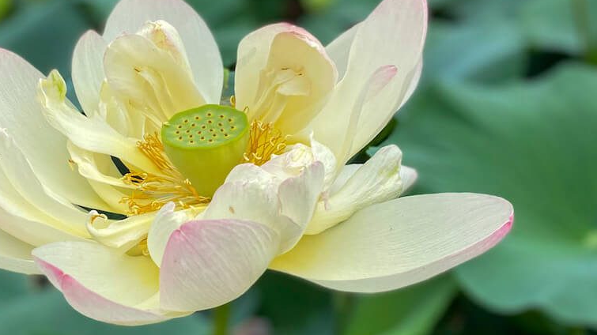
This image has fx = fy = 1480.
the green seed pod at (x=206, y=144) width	2.9 centimetres
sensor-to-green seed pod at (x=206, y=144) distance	48.3 centimetres
